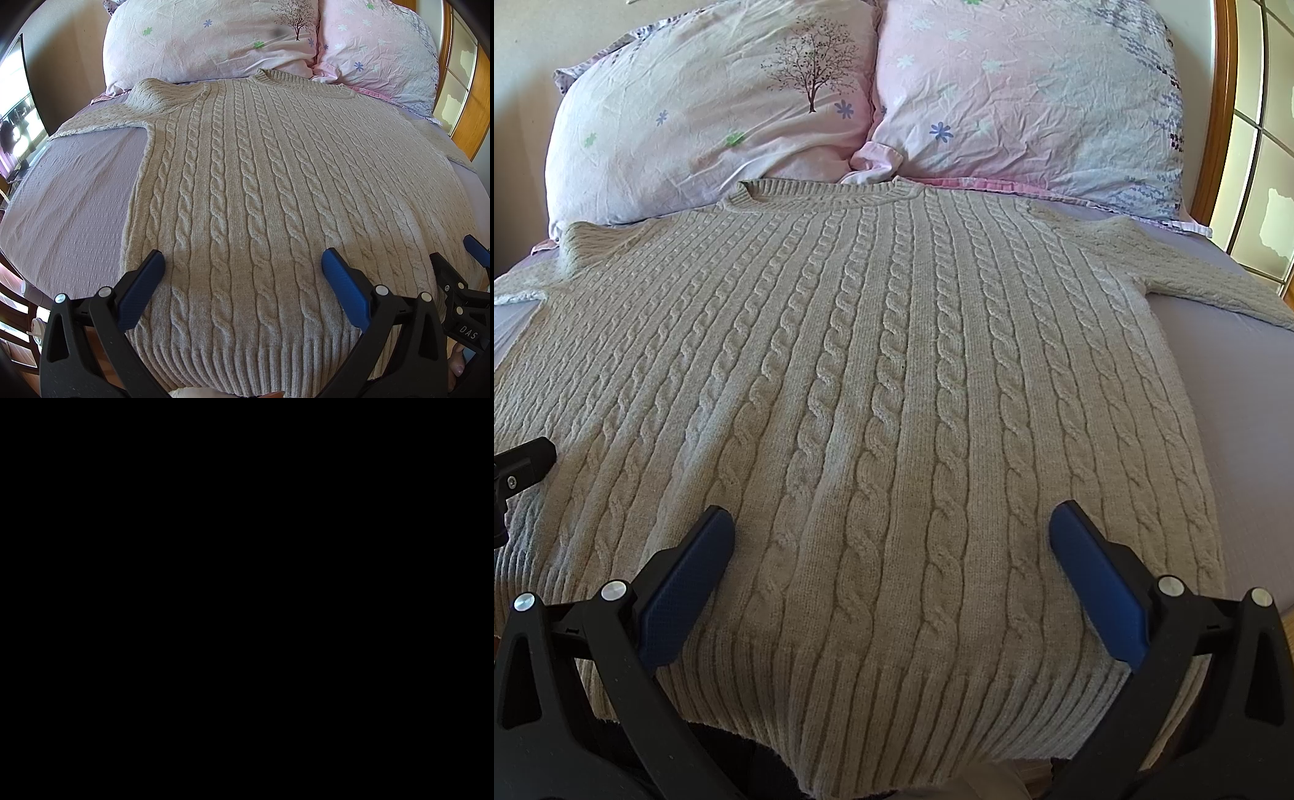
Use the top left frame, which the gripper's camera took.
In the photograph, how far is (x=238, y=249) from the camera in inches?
4.60

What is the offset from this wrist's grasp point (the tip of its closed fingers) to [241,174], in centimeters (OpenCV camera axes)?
(-0.2, -5.6, 2.5)

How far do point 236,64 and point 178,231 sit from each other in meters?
0.353

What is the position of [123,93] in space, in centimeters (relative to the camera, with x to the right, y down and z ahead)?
(-29.9, -26.4, 34.0)

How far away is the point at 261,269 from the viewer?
4.28 inches

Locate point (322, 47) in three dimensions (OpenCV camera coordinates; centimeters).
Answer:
(19.1, -37.2, 31.5)

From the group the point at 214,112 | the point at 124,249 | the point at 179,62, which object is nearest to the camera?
the point at 124,249

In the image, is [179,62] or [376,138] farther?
[179,62]

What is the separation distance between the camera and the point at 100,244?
0.120m

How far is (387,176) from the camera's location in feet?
0.512

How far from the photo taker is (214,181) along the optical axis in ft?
0.495

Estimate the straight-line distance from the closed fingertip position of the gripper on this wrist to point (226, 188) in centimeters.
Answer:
4.9

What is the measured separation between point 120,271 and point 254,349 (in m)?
0.103

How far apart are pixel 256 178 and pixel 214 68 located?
30.7 cm

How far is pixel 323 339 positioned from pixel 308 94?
343 millimetres

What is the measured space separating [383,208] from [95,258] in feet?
0.808

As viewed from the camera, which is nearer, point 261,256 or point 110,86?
point 261,256

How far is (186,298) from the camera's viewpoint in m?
0.097

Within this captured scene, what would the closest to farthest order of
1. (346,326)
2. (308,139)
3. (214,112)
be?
1. (346,326)
2. (308,139)
3. (214,112)

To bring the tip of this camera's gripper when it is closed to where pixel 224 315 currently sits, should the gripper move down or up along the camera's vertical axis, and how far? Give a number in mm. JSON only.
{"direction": "down", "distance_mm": 31}

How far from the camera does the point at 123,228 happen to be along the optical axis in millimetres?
122

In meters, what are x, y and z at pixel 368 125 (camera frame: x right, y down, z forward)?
(0.188, -0.113, 0.223)

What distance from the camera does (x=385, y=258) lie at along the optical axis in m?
0.106

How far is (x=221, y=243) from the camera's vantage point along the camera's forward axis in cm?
11.8

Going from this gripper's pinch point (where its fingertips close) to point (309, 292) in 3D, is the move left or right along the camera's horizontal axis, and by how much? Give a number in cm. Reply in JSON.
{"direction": "right", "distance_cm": 3.9}

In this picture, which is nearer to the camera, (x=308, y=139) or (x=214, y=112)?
(x=308, y=139)

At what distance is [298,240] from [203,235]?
63 mm
